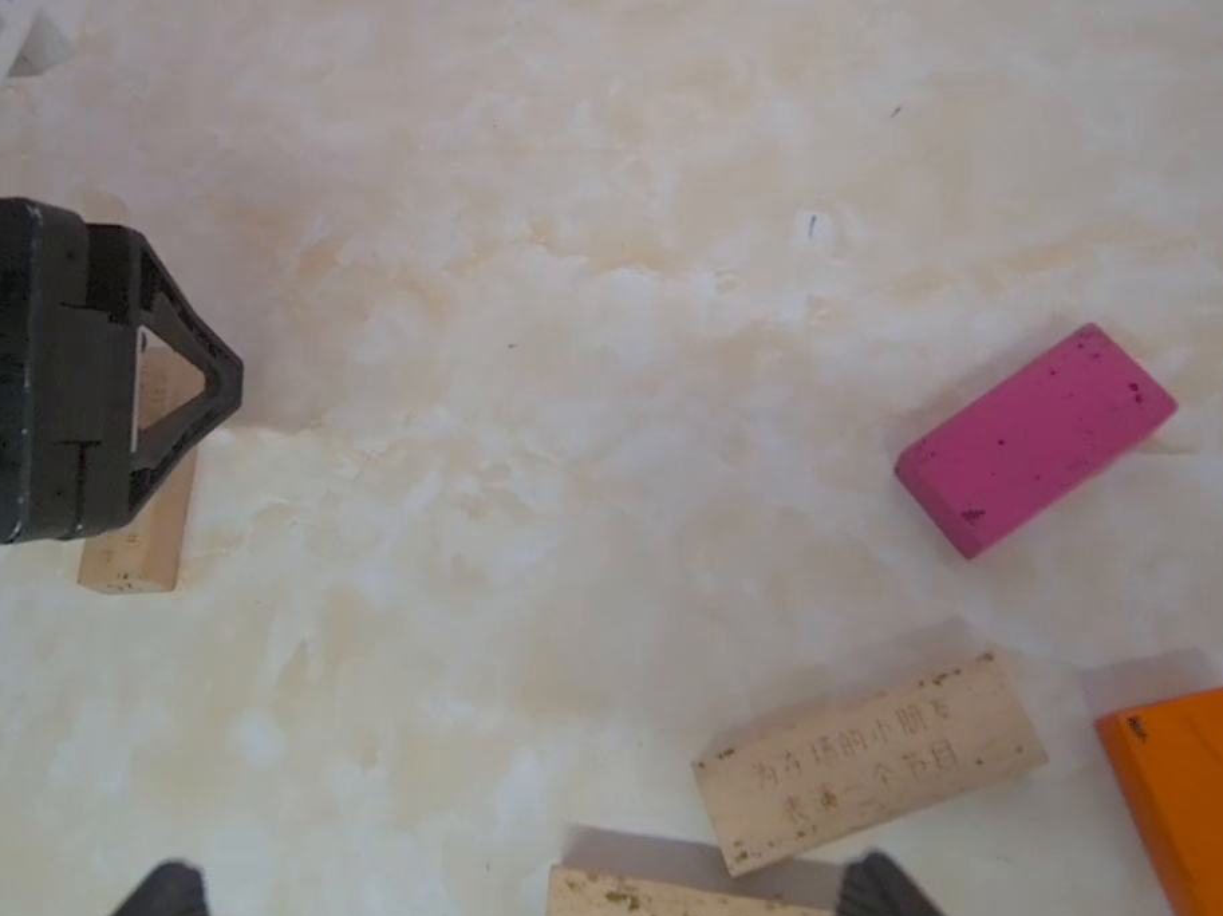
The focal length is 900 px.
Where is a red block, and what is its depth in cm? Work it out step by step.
Location: (1037, 438)
Edge pixels: (929, 512), (1138, 365)
Size in pixels = √((1138 - 929)² + (512 - 365)²) = 256 px
Actual size ≈ 6.3 cm
Distance = focal length × actual size / size in pixels = 900 × 6.3 / 256 = 22.1 cm
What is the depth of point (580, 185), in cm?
30.9
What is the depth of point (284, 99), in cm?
35.7
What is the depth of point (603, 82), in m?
0.324
